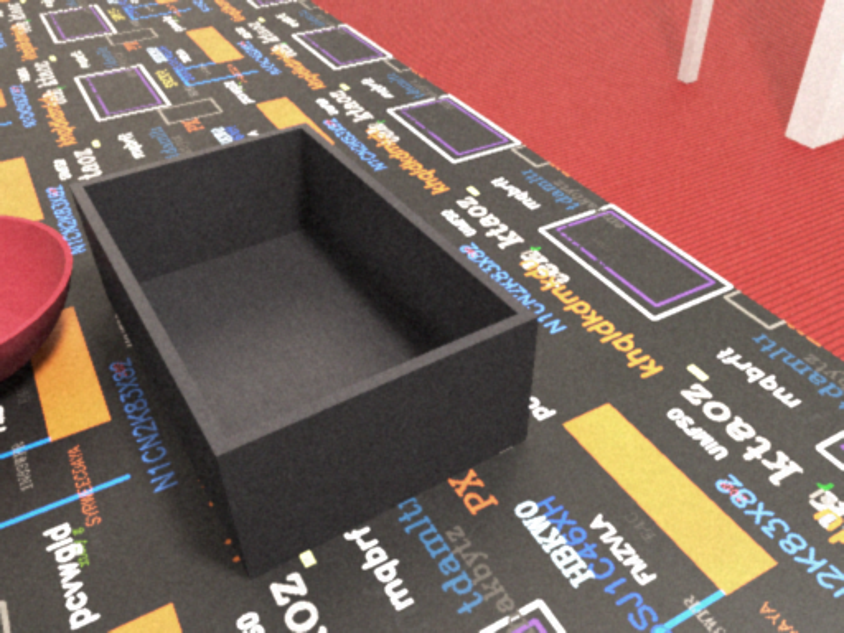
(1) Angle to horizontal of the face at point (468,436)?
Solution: approximately 90 degrees
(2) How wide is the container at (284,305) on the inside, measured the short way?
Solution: approximately 4.6 inches
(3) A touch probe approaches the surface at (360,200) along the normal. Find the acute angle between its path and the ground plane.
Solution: approximately 0 degrees
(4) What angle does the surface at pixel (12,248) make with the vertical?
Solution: approximately 28 degrees
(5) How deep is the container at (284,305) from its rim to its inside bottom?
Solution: approximately 2.5 inches
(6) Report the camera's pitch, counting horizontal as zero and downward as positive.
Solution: approximately 39 degrees
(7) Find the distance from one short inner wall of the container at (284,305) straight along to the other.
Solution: approximately 7.7 inches
